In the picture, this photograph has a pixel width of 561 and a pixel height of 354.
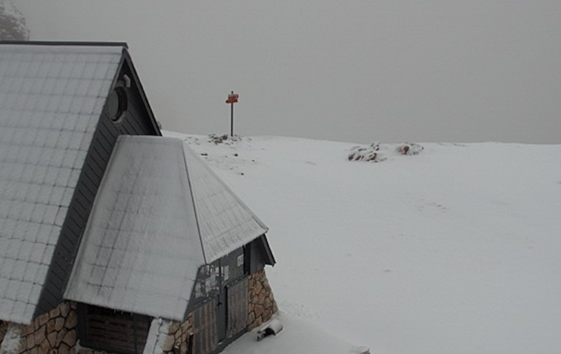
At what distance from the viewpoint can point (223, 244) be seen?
11.4 metres

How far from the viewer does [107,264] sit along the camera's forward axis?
10977mm

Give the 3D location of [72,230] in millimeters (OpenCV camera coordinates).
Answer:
(-4010, 1020, 10961)

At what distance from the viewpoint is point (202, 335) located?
11752 millimetres

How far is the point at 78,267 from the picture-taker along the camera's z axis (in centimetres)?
1106

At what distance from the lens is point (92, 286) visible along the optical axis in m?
10.8

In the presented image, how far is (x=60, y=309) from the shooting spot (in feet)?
36.0

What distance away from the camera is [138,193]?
11.5 m

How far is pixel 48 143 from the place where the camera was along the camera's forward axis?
11160 mm

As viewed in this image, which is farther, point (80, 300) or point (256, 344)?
point (256, 344)

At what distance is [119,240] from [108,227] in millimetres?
413

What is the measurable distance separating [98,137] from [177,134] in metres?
25.6

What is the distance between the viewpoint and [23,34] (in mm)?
44409

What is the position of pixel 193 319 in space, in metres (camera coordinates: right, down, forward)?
(-1.74, 2.87, 11.33)

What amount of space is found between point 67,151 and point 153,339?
398 cm

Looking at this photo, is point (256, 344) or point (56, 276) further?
point (256, 344)

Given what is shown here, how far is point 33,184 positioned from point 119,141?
1.94m

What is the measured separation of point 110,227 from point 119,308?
5.52 ft

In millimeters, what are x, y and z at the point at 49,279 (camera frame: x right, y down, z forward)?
(-4196, 1867, 10377)

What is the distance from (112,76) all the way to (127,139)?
4.64 feet

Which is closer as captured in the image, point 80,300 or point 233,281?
point 80,300
